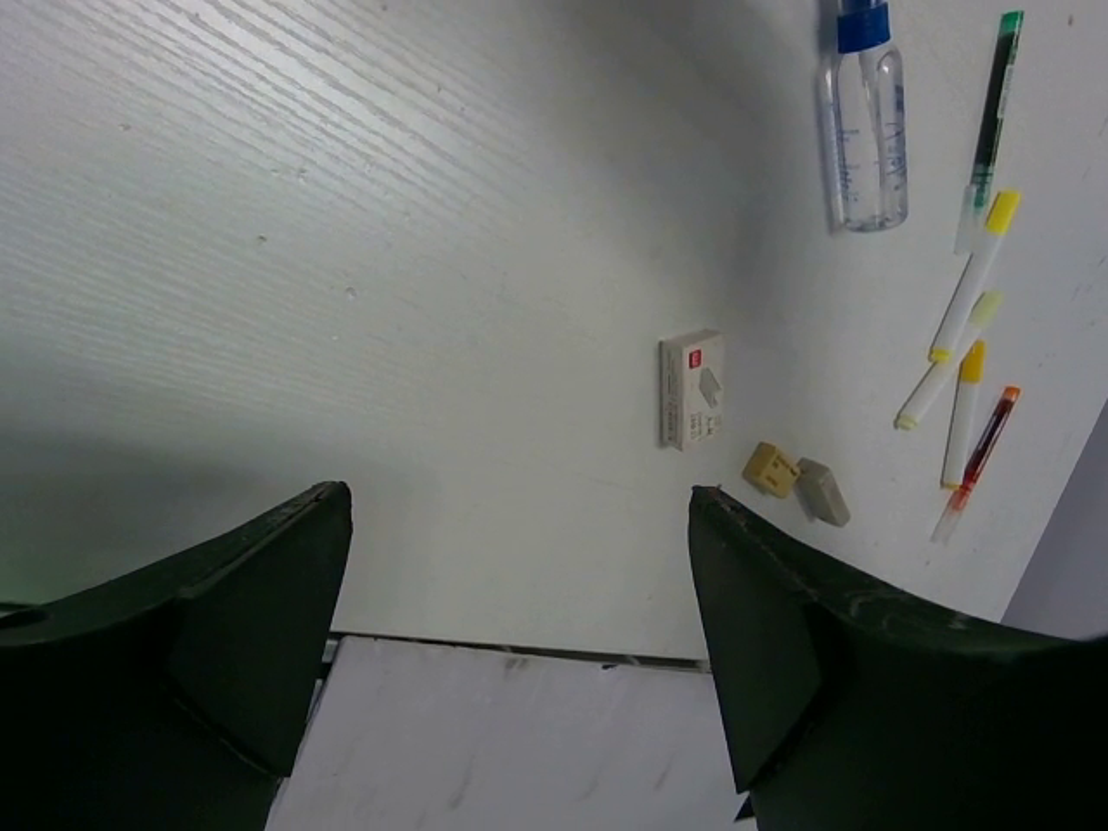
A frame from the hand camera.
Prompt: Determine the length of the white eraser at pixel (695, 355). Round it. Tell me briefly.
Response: Around 2 inches long.

